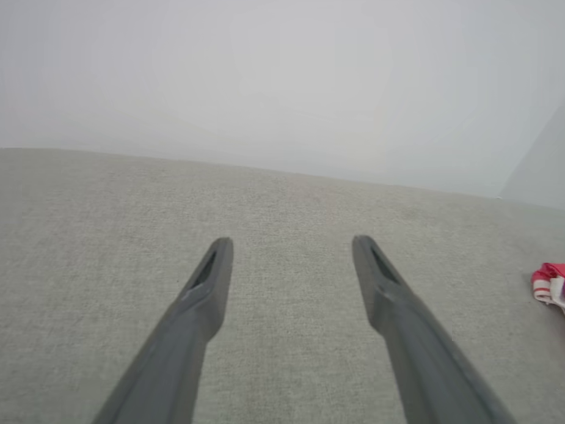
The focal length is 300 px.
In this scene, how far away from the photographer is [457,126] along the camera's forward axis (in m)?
0.588

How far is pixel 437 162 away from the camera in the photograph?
63.2 cm

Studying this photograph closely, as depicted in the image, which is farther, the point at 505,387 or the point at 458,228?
the point at 458,228

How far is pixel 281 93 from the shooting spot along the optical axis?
0.492 meters

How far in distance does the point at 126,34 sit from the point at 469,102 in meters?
0.600

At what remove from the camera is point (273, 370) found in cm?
18.5

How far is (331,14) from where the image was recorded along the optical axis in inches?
16.80

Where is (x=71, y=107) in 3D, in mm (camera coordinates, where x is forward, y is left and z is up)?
(453, 318, 157)

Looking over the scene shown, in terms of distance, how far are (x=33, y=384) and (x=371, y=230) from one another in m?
0.281

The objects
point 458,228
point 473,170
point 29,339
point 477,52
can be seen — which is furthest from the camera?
point 473,170

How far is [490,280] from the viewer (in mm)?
280

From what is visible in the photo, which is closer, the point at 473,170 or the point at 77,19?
the point at 77,19

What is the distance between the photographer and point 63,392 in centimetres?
16.1

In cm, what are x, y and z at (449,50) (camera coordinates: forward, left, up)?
(48.6, -28.5, 27.6)

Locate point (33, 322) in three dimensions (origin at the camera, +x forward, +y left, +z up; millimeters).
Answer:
(187, 153, -68)

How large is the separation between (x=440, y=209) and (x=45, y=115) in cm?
58.5

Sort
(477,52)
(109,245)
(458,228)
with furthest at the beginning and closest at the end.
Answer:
1. (477,52)
2. (458,228)
3. (109,245)

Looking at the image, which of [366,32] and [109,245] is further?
[366,32]

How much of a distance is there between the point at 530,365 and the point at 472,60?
1.654 ft

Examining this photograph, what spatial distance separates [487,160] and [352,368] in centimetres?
65.9

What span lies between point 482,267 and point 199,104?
446 millimetres

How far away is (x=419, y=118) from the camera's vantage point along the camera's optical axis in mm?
564

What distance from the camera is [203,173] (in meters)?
0.367
